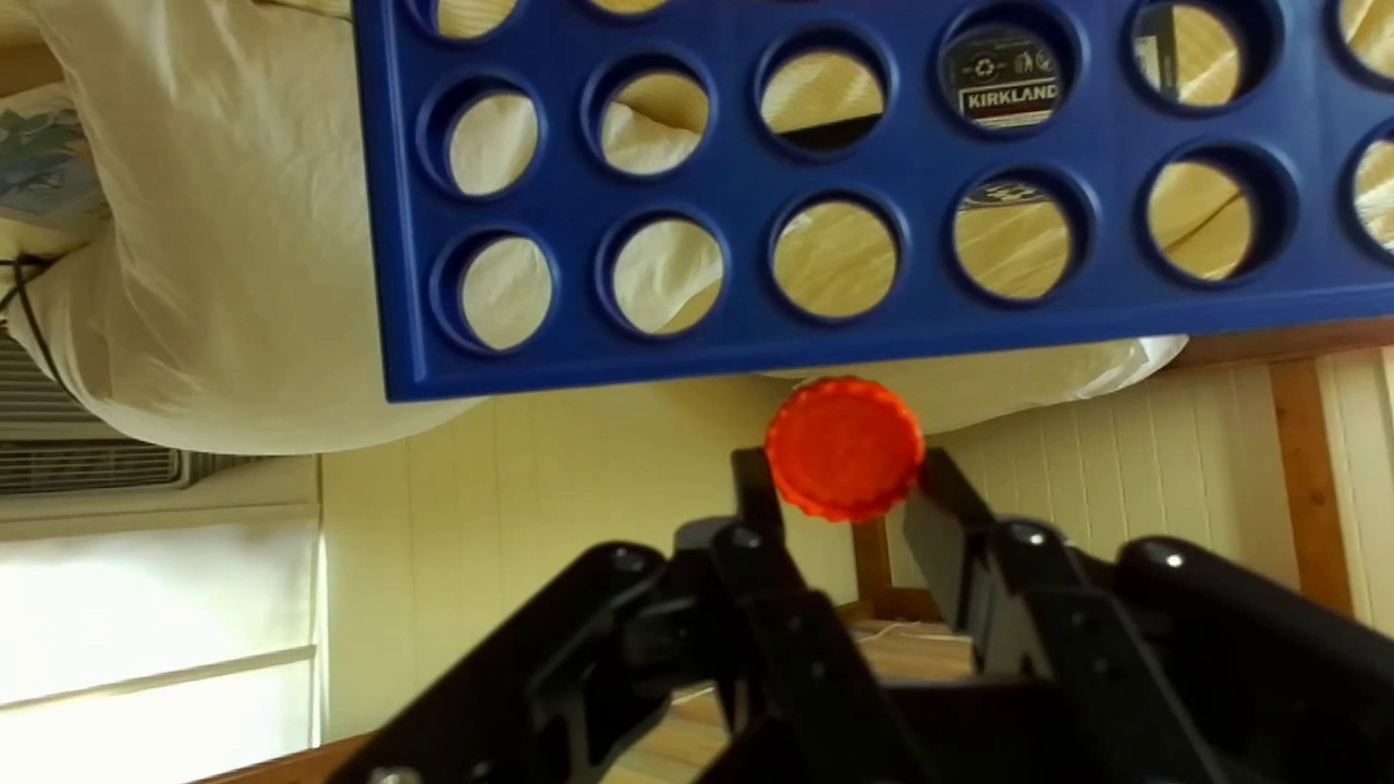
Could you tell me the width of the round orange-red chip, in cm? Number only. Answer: 3.1
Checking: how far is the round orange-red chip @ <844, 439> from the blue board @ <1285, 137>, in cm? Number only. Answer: 9.6
